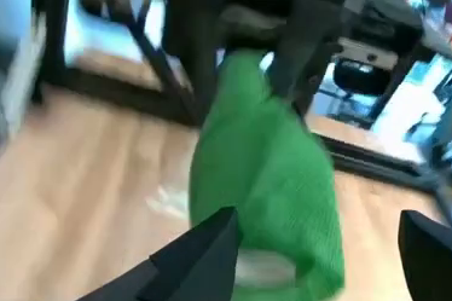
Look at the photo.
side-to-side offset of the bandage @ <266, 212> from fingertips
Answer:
left 16 mm
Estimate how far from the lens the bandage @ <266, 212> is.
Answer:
roughly 115 mm
